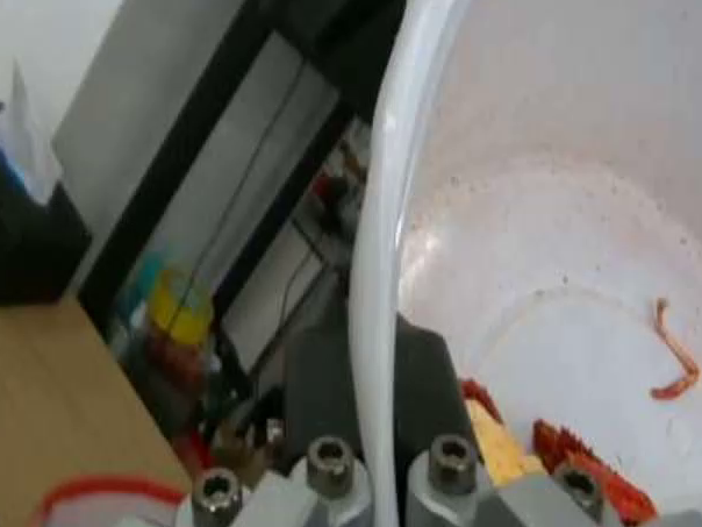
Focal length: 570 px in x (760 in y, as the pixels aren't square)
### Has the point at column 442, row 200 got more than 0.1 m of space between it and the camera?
Yes.

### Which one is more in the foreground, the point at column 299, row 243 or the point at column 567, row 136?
The point at column 567, row 136.

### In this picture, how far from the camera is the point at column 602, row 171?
About 0.209 m.

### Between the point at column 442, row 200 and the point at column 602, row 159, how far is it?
About 0.061 m.

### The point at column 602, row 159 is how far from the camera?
About 0.207 m.

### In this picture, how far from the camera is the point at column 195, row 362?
About 1.029 m.

